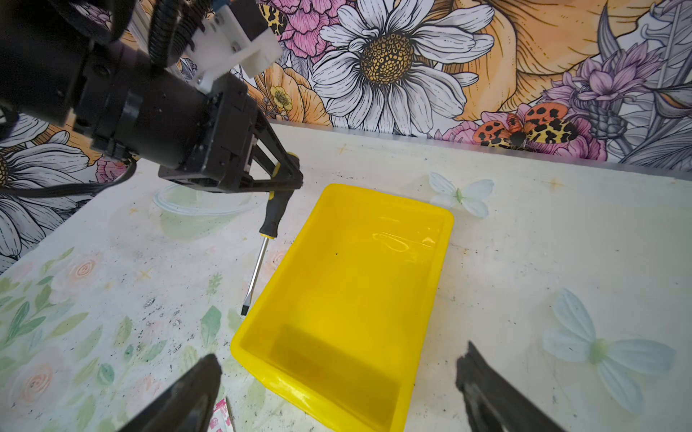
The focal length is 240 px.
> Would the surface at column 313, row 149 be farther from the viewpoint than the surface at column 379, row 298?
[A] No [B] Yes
[B]
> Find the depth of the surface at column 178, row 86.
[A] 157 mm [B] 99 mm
[A]
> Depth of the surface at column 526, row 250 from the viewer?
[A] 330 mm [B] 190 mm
[A]
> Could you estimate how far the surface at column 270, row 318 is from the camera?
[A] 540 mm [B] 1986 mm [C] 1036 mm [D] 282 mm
[D]
